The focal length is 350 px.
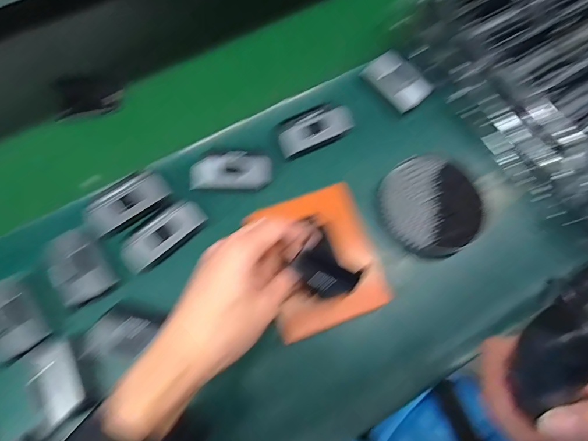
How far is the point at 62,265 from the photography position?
35.4cm

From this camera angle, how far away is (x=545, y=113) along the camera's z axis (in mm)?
362

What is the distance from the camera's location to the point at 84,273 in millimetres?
359

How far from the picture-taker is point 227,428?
13.45 inches

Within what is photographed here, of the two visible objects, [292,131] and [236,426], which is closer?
[236,426]

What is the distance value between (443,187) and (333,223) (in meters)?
0.138

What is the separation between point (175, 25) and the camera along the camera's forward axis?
30.60 inches

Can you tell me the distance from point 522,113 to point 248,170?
0.992 ft

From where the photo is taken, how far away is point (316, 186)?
0.468 metres

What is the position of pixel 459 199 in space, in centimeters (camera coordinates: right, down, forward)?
(18.6, -2.3, 39.3)

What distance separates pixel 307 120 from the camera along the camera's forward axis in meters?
0.401

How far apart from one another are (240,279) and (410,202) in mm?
236

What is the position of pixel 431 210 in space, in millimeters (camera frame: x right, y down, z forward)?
(154, -11, 391)

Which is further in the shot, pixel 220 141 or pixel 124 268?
pixel 220 141

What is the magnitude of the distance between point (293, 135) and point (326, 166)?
0.080m

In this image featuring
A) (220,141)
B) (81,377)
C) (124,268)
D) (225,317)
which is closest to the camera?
(225,317)

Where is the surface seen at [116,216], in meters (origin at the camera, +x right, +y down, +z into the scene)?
(-0.192, -0.004, 0.376)

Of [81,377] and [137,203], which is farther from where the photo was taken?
[137,203]

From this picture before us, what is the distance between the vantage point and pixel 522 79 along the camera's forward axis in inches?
14.80

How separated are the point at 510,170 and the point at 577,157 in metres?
0.060

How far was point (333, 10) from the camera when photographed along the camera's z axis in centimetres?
59.3

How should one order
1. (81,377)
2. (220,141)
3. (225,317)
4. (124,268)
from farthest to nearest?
1. (220,141)
2. (124,268)
3. (81,377)
4. (225,317)

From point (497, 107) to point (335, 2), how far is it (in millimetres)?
346
